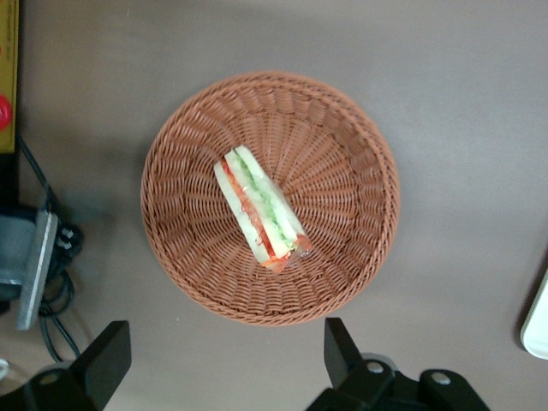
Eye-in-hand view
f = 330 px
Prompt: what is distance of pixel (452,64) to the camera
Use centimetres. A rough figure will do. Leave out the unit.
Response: 38

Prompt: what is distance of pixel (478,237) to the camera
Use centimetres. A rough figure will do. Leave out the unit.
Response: 43

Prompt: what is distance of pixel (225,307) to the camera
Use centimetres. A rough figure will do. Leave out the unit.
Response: 40

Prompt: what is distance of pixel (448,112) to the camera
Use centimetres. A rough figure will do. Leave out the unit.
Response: 40

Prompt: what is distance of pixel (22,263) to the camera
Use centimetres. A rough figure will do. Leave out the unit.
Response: 40

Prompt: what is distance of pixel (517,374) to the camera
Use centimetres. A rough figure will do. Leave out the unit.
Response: 47

